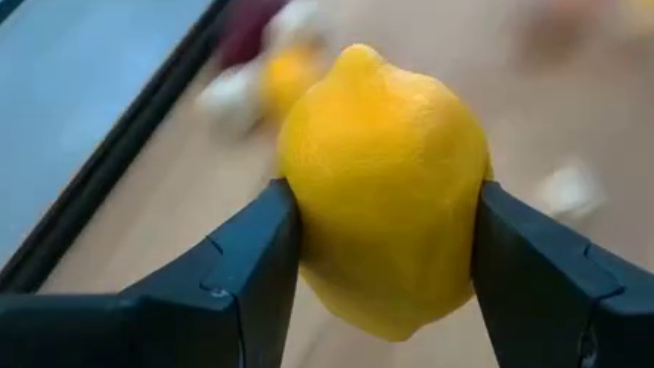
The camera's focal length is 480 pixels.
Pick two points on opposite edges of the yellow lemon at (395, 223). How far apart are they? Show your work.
Real size ≈ 6.1 cm
Edge pixels: (356, 44), (419, 328)
Apparent size = √((419 − 356)² + (328 − 44)²) = 291 px
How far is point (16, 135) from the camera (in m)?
1.328
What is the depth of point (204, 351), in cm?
5.0
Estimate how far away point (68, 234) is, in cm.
34.6
